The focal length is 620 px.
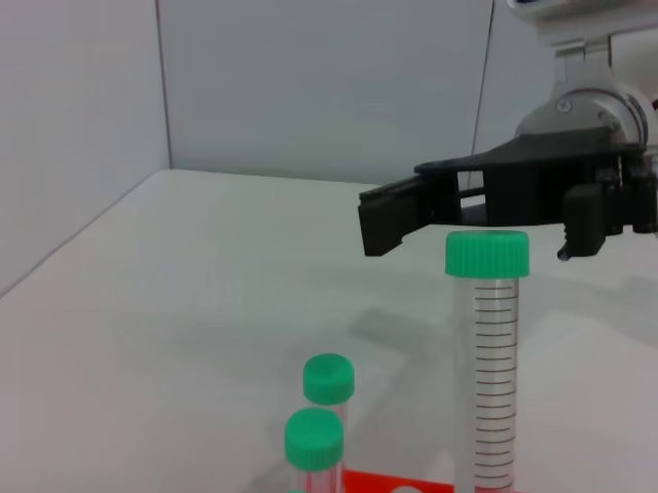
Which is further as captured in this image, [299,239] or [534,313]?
[299,239]

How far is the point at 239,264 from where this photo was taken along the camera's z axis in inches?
22.62

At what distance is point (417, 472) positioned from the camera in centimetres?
36.1

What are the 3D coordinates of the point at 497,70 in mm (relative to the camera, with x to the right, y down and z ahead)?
(200, -205, 721)

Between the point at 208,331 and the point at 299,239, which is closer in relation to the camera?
the point at 208,331

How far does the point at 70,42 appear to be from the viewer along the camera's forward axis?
1.811ft

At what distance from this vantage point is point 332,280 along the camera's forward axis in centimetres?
55.5

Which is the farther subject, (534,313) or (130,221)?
(130,221)

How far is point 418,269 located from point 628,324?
0.582 feet

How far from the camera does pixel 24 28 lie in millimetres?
488

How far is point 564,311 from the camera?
1.722 ft

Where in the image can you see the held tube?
[492, 359]

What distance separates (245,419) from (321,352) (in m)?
0.087

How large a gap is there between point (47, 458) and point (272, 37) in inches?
20.52

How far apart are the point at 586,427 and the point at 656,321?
0.540 ft

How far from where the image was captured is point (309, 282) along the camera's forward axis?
0.551 m

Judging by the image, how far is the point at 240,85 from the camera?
0.749 m

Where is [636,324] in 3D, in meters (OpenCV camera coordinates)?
(0.255, 0.061, 0.513)
